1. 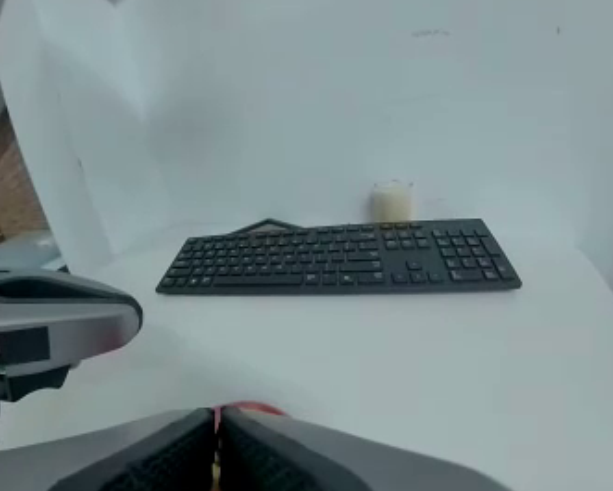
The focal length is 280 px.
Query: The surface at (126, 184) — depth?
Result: 55 centimeters.
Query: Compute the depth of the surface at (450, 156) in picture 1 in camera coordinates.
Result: 41 centimeters.
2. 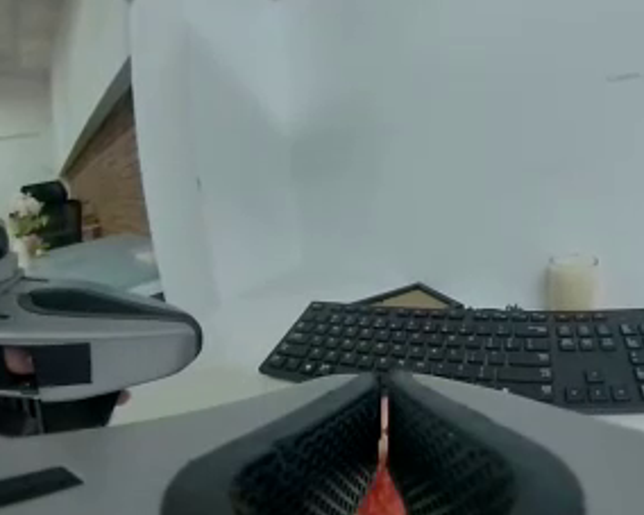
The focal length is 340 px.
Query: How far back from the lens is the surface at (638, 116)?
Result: 25 centimeters.
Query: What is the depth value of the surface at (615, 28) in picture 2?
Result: 23 centimeters.
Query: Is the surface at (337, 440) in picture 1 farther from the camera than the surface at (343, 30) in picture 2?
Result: No.
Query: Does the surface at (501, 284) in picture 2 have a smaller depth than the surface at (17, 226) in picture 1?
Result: Yes.
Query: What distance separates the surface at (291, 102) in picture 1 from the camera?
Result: 46 centimeters.
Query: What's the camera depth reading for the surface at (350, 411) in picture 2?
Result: 10 centimeters.
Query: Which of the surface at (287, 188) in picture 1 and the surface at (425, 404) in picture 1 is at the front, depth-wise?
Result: The surface at (425, 404) in picture 1.
